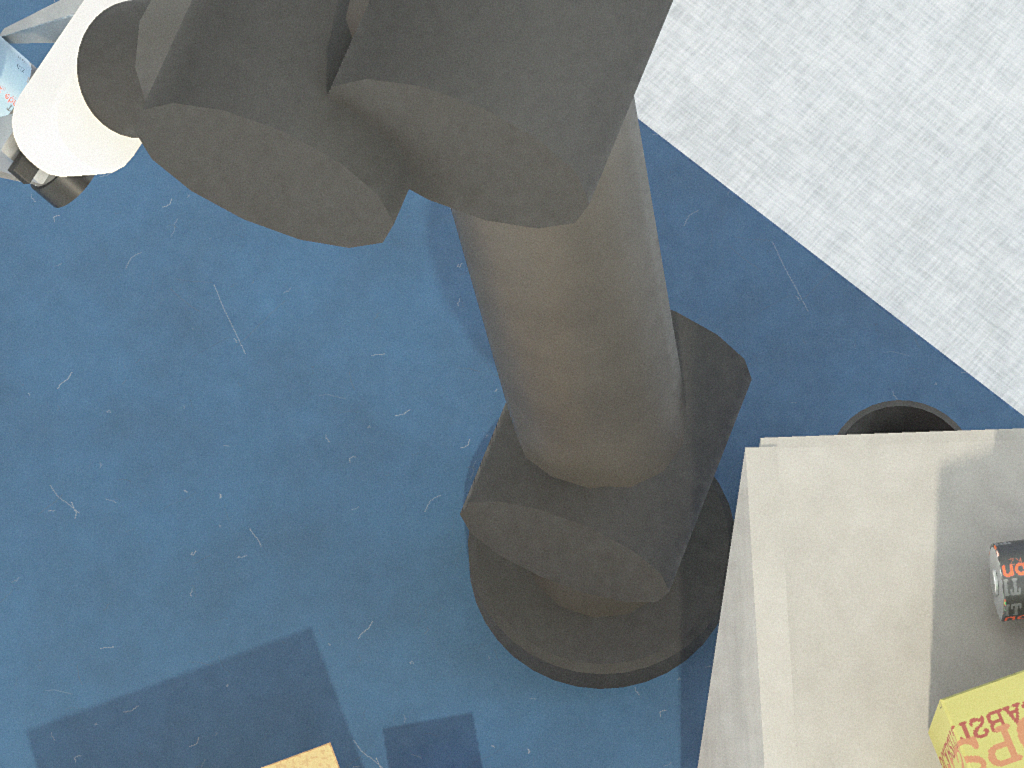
**How far away from the viewer does the surface at [513, 256] sit?**
147 centimeters

**Tell me the distance between the camera and the surface at [501, 438].**
173 centimeters

**What depth does the camera see the surface at [545, 609] at?**
188 centimeters

**i need the depth for the surface at [511, 427]**
173 centimeters

**What depth would a depth sensor at the camera report for the surface at [669, 639]?**
187 centimeters

**Tell me how far into the scene the surface at [526, 590] sits, measured from the camera.**
188 centimeters

**depth of the surface at [206, 495]**
194 centimeters

